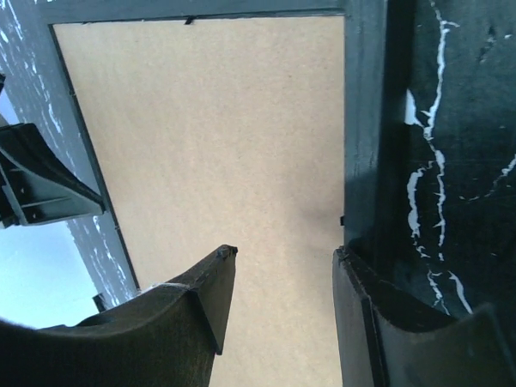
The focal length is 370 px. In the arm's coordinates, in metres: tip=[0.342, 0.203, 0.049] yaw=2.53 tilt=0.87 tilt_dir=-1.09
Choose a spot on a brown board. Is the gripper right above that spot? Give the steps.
Brown board: at (209, 96)
Going straight down, the gripper lands at: (326, 227)
Gap right in the picture ~ -0.079 m
Gap up in the picture ~ 0.046 m
Picture right, in the arm's axes = (cos(yaw), sin(yaw)) = (cos(2.53), sin(2.53)) = (-0.819, 0.574)
Picture up, in the arm's axes = (-sin(yaw), cos(yaw)) = (-0.574, -0.819)
Move = gap right * picture right + gap up * picture up = -0.079 * (-0.819, 0.574) + 0.046 * (-0.574, -0.819) = (0.038, -0.083) m
Target = tip + move = (0.342, 0.203) + (0.038, -0.083) = (0.380, 0.120) m
Distance to move = sqrt(0.038**2 + (-0.083)**2) = 0.091 m
Lined up (within 0.02 m)? 0.091 >= 0.02, so no
